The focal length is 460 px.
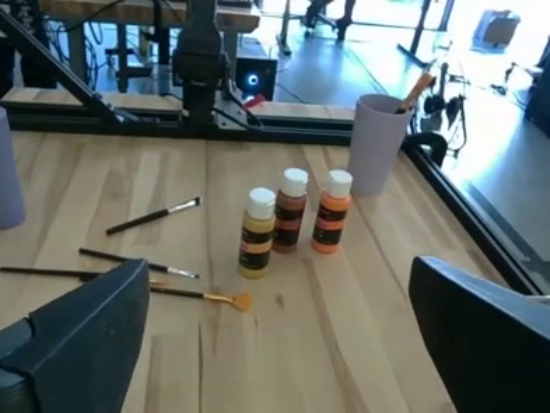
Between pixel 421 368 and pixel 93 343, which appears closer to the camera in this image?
pixel 93 343

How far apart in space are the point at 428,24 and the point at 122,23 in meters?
3.850

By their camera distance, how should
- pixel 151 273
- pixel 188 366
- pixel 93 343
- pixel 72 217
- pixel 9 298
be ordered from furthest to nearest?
pixel 72 217, pixel 151 273, pixel 9 298, pixel 188 366, pixel 93 343

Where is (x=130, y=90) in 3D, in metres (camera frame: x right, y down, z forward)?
(-0.936, -0.753, 2.881)

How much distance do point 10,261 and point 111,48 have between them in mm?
2777

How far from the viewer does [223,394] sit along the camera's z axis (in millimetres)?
376

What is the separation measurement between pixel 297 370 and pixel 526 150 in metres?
3.145

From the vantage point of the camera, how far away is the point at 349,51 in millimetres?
4283

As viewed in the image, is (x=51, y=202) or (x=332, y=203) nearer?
(x=332, y=203)

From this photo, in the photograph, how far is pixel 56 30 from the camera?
1.649 meters

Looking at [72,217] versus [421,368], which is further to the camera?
[72,217]

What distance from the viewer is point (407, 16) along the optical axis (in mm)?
4475

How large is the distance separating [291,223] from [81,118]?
44.2 cm

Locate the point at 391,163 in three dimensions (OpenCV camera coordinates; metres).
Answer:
(0.164, -0.062, 0.655)

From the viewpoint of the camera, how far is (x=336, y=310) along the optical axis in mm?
474

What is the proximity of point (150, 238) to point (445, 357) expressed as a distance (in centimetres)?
46.7

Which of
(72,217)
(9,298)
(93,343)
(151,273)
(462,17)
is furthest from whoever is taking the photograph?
(462,17)

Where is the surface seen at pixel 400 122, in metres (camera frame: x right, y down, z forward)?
(0.166, -0.112, 0.612)

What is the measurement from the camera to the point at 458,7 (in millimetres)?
4492

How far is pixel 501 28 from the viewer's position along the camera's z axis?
454.4 centimetres

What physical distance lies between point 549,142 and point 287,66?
197.2 centimetres

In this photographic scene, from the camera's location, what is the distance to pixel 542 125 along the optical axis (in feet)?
10.985

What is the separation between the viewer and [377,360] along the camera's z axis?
1.400 ft
